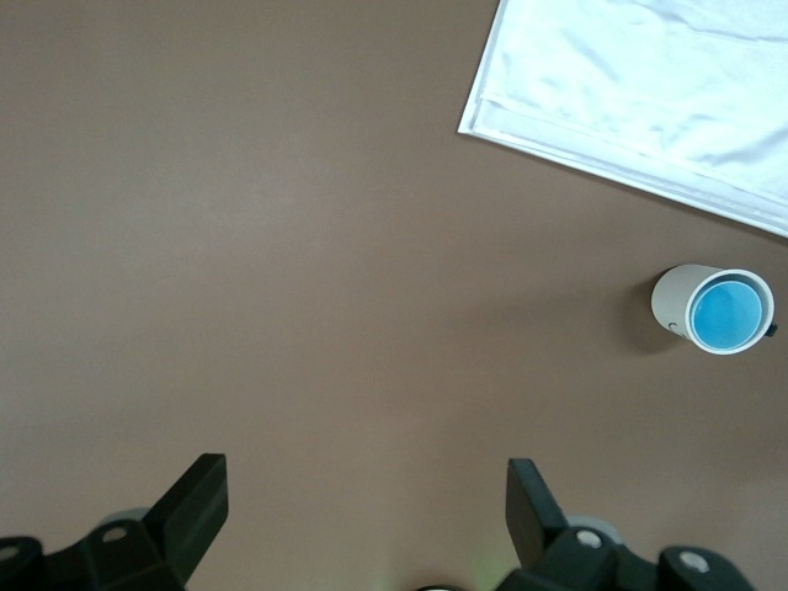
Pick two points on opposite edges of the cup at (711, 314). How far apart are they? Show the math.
Actual size ≈ 9.4 cm
Opposite edges: (707, 351), (717, 267)
Apparent size = √((717 - 707)² + (351 - 267)²) = 85 px
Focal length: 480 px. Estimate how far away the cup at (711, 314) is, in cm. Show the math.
Depth = focal length · actual size / apparent size = 480 · 9.4 / 85 = 53.1 cm
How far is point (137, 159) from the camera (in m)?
0.57
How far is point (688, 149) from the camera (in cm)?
56.1
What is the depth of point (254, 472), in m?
0.65
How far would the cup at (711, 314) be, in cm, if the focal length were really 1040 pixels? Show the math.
Depth = focal length · actual size / apparent size = 1040 · 9.4 / 85 = 115.0 cm
